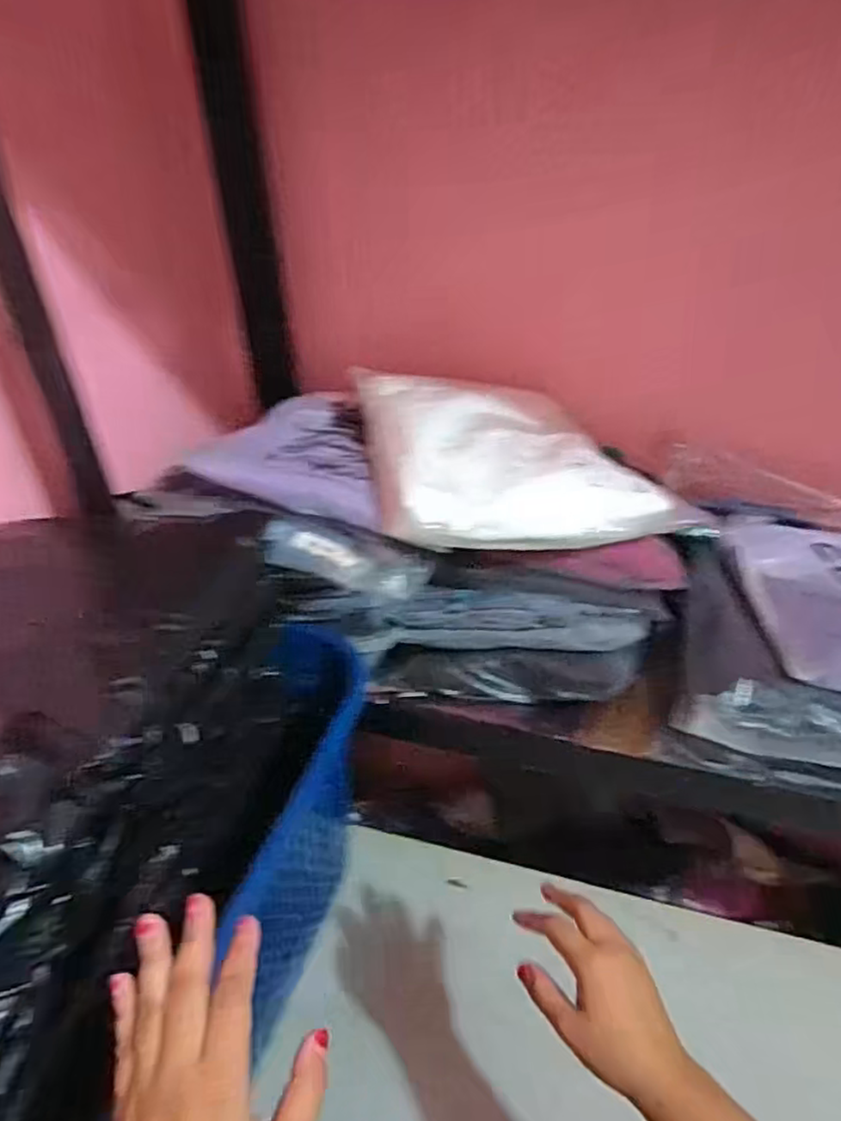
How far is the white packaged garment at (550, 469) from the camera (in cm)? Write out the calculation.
Endpoints: (376, 496), (715, 531)
Actual span ≈ 37.4 cm
Span in the image = sqrt((715 - 376)^2 + (531 - 496)^2) = 341 px
Focal length ≈ 690 px
Depth = focal length * actual span / span in the image = 690 * 37.4 / 341 = 75.7 cm
